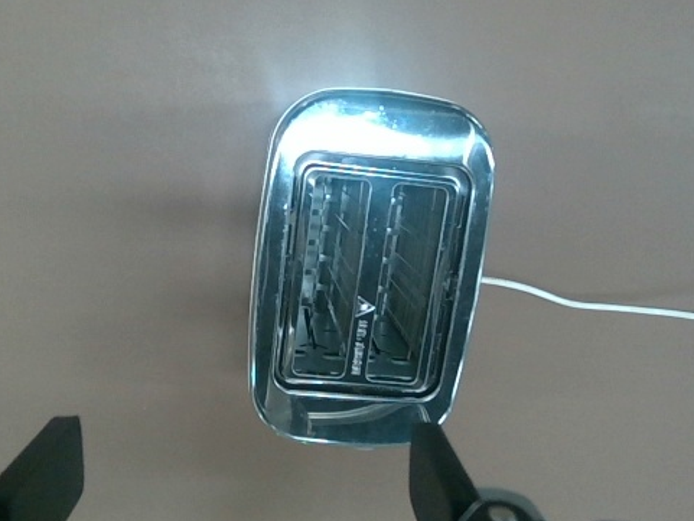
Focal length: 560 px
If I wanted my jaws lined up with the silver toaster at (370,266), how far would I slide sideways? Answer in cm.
Right by 6.9 cm.
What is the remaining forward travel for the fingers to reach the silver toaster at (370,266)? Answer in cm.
22.0 cm.
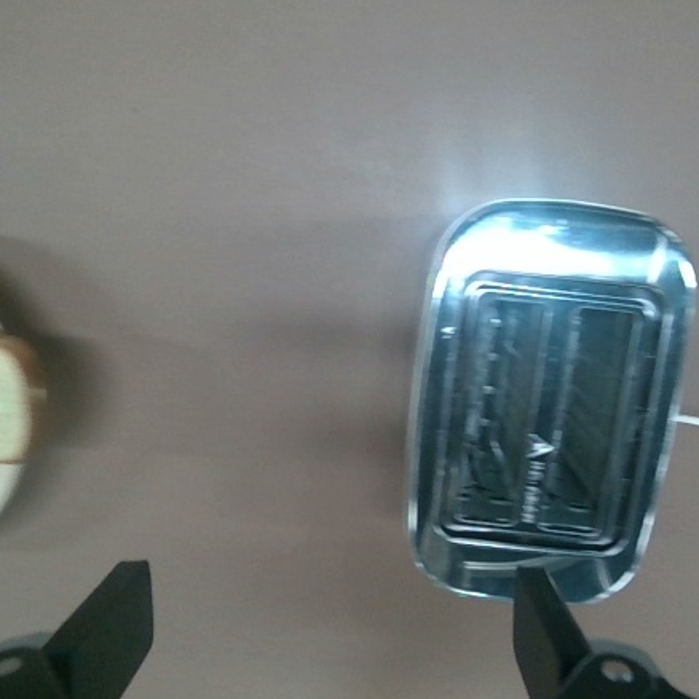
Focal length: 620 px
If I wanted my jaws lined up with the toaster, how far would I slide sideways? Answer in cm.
Right by 11.6 cm.
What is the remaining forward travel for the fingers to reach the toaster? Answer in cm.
20.9 cm.
